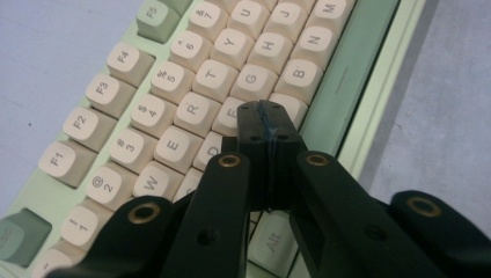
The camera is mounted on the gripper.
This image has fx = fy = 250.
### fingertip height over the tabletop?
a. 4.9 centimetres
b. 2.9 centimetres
b.

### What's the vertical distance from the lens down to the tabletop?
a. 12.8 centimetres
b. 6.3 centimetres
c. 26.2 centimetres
a.

